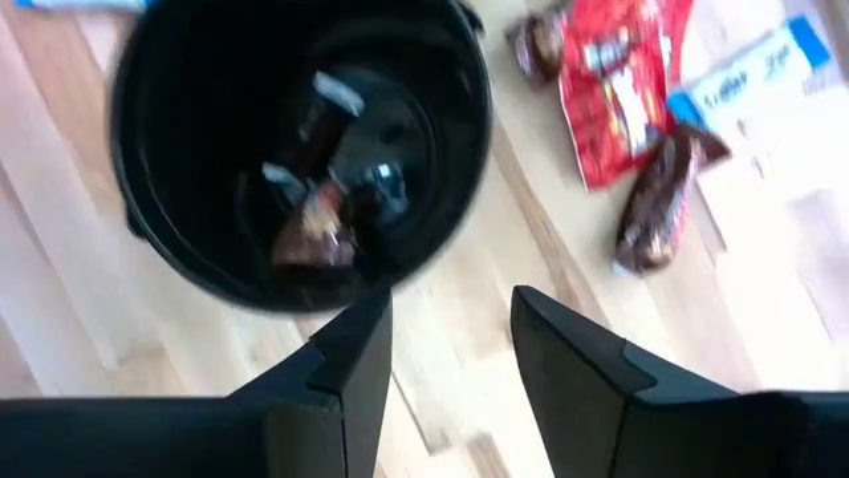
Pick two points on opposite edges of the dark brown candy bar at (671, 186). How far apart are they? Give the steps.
True size ≈ 9.1 cm
Endpoints: (628, 268), (701, 131)
Size in pixels = √((701 - 628)² + (268 - 131)²) = 155 px
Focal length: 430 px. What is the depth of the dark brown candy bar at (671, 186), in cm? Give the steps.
Distance = focal length × true size / size in pixels = 430 × 9.1 / 155 = 25.2 cm
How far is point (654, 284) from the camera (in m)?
0.28
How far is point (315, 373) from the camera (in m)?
0.06
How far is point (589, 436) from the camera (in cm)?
6.9
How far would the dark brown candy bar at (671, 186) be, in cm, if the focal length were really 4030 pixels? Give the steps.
Distance = focal length × true size / size in pixels = 4030 × 9.1 / 155 = 236.6 cm
